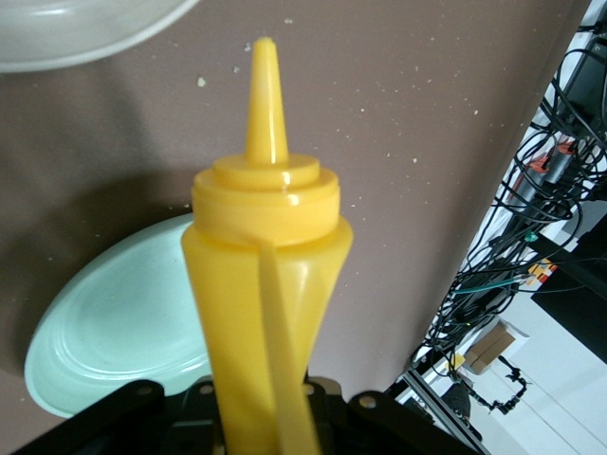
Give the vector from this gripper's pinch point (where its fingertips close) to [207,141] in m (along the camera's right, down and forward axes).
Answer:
(-0.046, -0.110, 0.048)

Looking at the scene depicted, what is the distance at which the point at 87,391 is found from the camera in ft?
0.868

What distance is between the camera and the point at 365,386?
932 millimetres

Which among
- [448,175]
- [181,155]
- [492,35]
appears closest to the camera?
[181,155]

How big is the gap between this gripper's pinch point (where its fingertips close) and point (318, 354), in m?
0.416

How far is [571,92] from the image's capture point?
501 millimetres

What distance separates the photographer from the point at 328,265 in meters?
0.094

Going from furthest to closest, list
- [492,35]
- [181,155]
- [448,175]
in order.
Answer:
[448,175] > [492,35] > [181,155]

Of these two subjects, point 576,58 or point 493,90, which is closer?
point 493,90

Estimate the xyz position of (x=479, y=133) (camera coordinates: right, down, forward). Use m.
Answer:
(0.200, -0.111, 0.421)

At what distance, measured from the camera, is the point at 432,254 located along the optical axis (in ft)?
1.935

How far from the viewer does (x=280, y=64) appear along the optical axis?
0.690ft

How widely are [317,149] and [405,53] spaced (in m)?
0.095

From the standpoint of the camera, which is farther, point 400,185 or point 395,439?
point 400,185

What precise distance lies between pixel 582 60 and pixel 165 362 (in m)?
0.596

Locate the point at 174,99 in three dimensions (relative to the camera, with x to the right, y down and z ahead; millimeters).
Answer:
(-67, -66, 186)

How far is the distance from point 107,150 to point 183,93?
0.155 feet

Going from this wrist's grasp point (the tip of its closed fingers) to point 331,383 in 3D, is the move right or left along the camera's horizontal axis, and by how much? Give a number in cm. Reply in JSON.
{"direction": "right", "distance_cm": 2.0}

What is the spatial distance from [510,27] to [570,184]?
49.5cm

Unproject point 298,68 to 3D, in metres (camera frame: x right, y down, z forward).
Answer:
(-0.005, -0.096, 0.219)

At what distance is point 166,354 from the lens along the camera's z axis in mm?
309

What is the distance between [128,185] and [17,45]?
8.4 centimetres

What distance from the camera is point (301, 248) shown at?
9.1cm

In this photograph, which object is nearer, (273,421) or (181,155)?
(273,421)

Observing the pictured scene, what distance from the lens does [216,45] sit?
0.182 meters

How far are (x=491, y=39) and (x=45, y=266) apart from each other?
37.9 centimetres

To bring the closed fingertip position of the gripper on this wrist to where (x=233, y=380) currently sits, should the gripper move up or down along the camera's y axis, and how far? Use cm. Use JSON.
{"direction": "up", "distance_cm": 2.4}
